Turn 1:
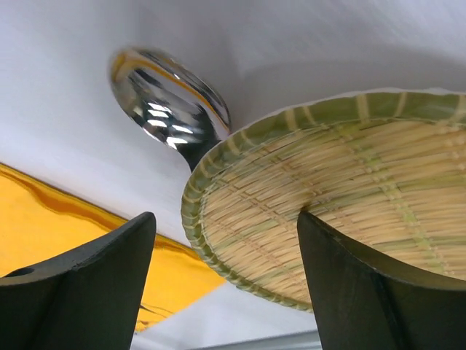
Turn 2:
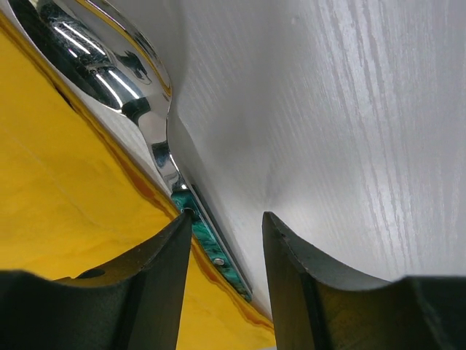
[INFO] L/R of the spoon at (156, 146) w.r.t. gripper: Left.
